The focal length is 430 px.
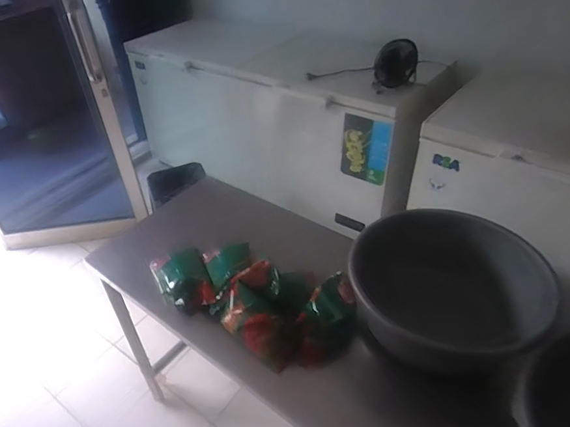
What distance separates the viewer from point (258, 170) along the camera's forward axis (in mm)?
2669

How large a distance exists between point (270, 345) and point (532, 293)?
1.795 feet

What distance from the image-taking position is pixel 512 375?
2.363 feet

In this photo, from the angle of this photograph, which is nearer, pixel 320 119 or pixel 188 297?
pixel 188 297

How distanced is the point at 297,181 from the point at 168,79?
99.9 centimetres

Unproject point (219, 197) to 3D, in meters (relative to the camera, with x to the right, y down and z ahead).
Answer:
(-0.204, -0.049, 1.296)

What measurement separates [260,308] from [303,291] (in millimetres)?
108

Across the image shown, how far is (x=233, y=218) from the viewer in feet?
4.172

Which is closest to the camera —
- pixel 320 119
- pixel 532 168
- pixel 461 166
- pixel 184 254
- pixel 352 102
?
pixel 184 254

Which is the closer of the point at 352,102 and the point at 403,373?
the point at 403,373

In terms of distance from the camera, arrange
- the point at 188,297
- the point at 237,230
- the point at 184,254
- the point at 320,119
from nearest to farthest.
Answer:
the point at 188,297 → the point at 184,254 → the point at 237,230 → the point at 320,119

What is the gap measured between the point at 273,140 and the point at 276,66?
424 mm

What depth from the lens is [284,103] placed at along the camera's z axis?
2152mm

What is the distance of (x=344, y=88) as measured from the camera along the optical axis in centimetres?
187.2

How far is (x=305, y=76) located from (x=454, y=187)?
2.655 feet

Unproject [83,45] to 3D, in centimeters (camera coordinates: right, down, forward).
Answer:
(-84.4, -70.4, 173.1)

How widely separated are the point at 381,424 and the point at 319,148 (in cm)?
141.0

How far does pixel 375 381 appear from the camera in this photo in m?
0.935

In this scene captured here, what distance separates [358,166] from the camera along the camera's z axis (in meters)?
1.934

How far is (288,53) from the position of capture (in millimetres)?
2249

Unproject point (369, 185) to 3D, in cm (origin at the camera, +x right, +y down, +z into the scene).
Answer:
(38.2, -12.7, 199.1)

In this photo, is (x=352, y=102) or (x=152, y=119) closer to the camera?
(x=352, y=102)

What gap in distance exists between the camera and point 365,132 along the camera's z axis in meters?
1.884
